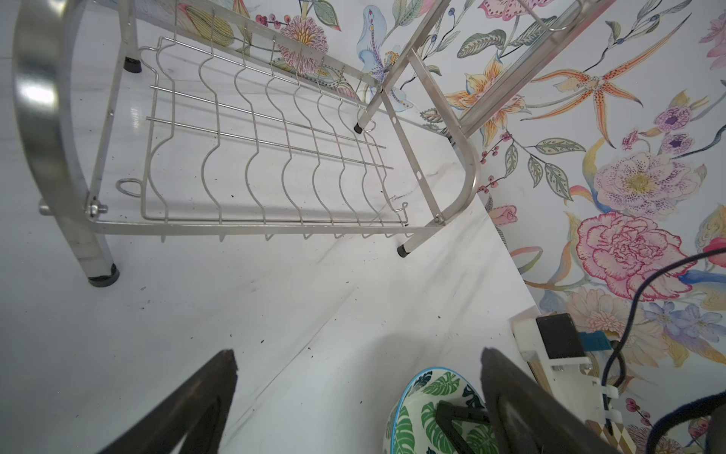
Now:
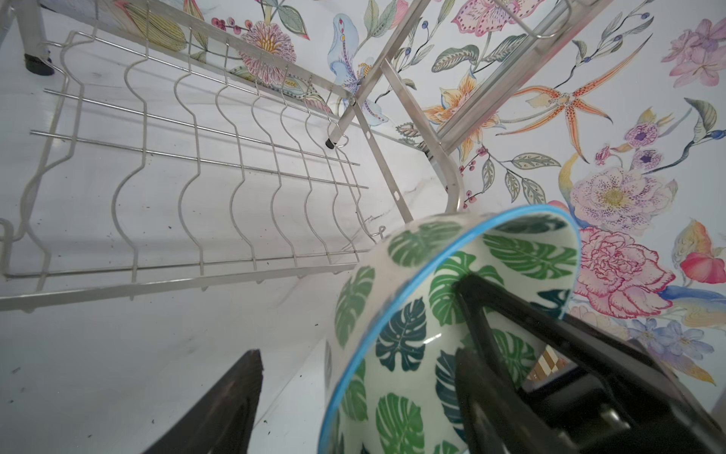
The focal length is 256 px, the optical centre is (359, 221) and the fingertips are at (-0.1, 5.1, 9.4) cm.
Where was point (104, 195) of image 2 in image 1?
[189, 169]
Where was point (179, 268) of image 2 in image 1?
[250, 222]
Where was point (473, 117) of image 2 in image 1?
[493, 101]
